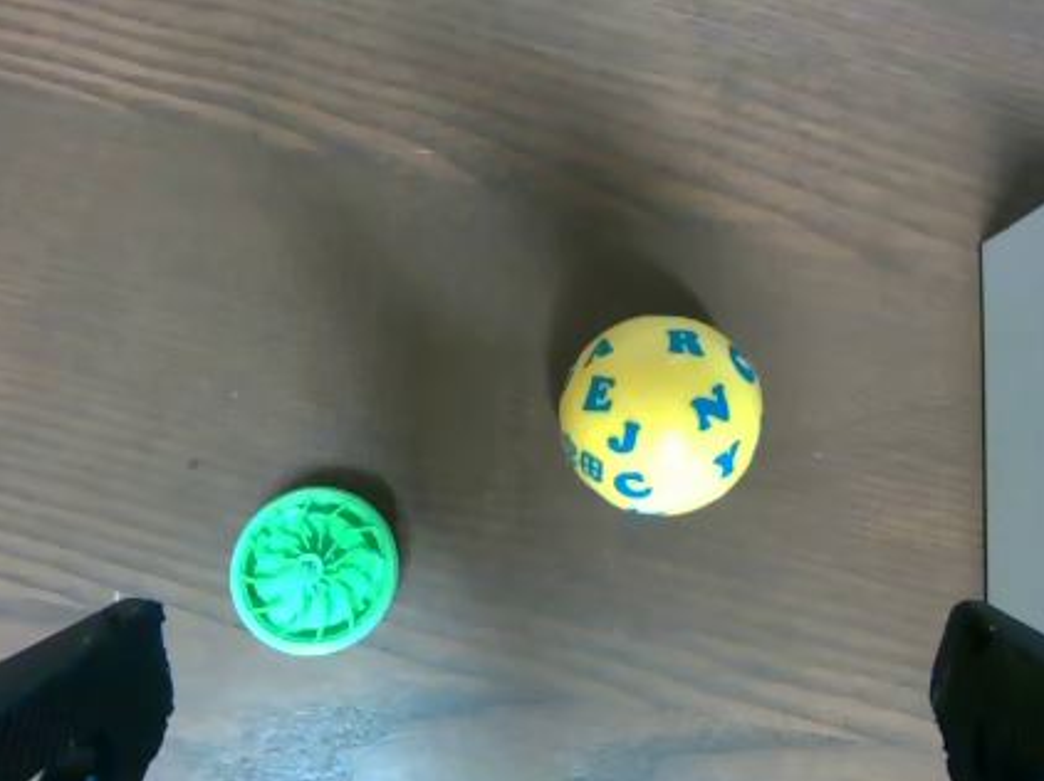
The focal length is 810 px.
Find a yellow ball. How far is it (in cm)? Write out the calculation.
Location: (659, 411)
Endpoints: (560, 415), (760, 415)
Size in pixels = 760 − 560 = 200 px
Physical size ≈ 6.2 cm
Distance = focal length × physical size / size in pixels = 810 × 6.2 / 200 = 25.1 cm
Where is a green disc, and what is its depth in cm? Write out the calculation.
Location: (317, 547)
Endpoints: (231, 570), (397, 570)
Size in pixels = 397 − 231 = 166 px
Physical size ≈ 5.1 cm
Distance = focal length × physical size / size in pixels = 810 × 5.1 / 166 = 24.9 cm
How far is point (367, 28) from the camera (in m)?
0.332
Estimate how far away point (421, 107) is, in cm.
32.5
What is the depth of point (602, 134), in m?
0.330
